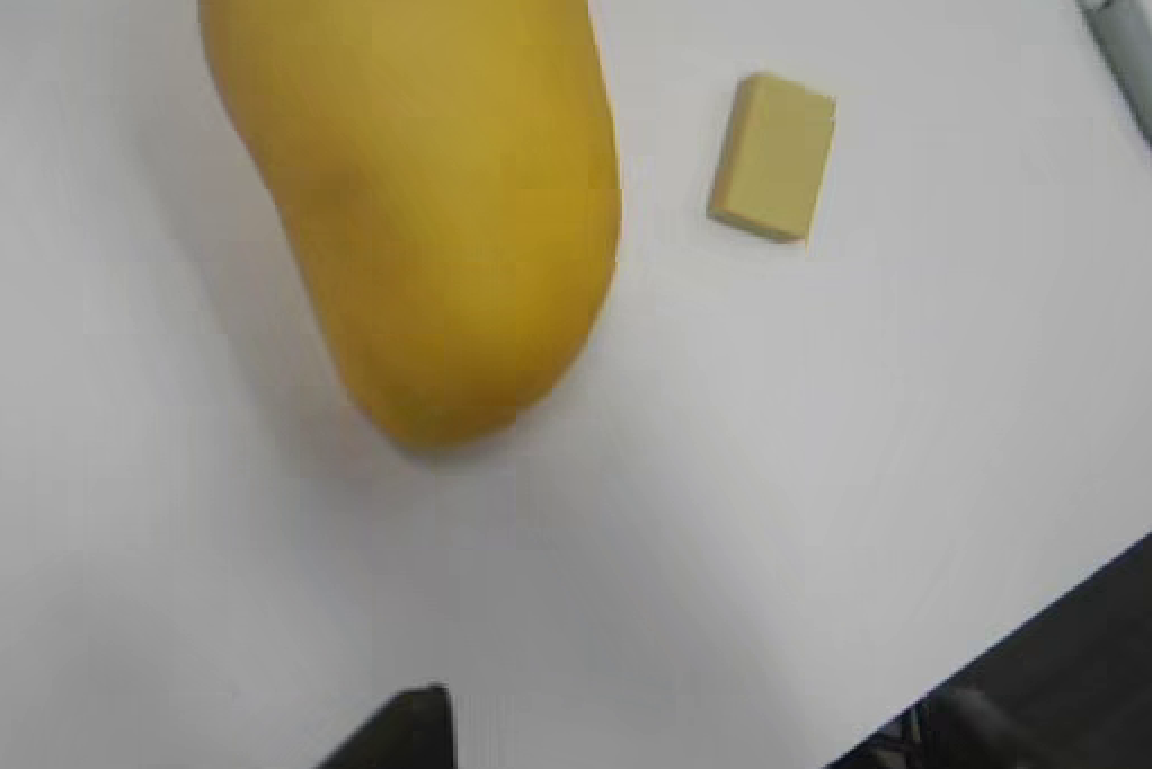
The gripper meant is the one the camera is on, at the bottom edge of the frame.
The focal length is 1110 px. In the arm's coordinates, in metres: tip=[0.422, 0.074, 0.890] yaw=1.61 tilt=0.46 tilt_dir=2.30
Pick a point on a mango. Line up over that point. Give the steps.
Mango: pixel (418, 199)
Going straight down, the gripper lands at: (471, 583)
Error right in the picture ~ -0.017 m
Error up in the picture ~ 0.070 m
Picture right, in the arm's axes = (cos(yaw), sin(yaw)) = (cos(1.61), sin(1.61)) = (-0.039, 0.999)
Picture up, in the arm's axes = (-sin(yaw), cos(yaw)) = (-0.999, -0.039)
Move = error right * picture right + error up * picture up = -0.017 * (-0.039, 0.999) + 0.070 * (-0.999, -0.039) = (-0.069, -0.020) m
New position = tip + move = (0.422, 0.074) + (-0.069, -0.020) = (0.353, 0.054) m
Length of the move = sqrt((-0.069)**2 + (-0.020)**2) = 0.072 m
Lined up already (within 0.02 m)? 0.072 >= 0.02, so no
